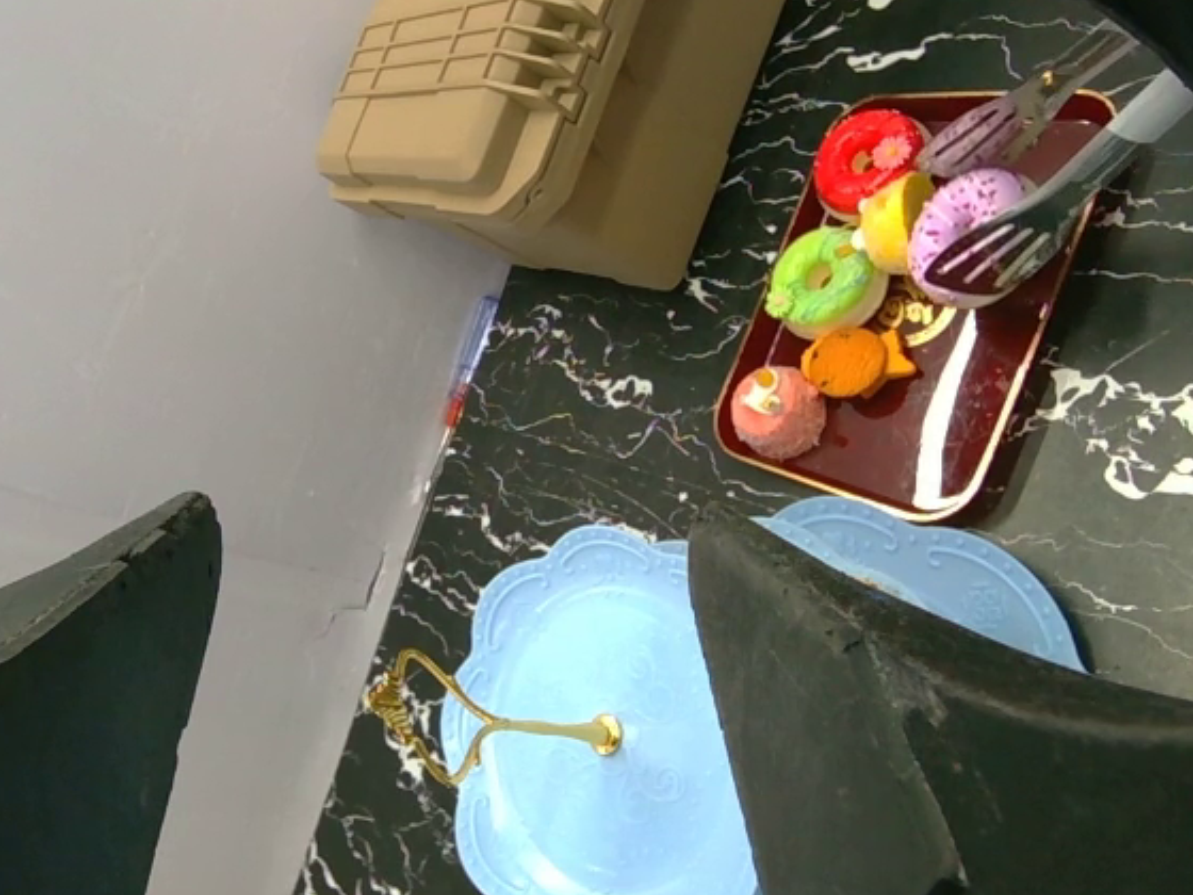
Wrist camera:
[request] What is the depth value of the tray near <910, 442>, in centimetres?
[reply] Depth: 50.1 centimetres.
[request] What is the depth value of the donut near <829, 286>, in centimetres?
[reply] Depth: 53.2 centimetres.
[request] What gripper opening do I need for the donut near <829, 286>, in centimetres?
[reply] My estimate is 5.8 centimetres.
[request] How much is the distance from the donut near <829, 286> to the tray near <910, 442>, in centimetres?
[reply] It comes to 9.9 centimetres.
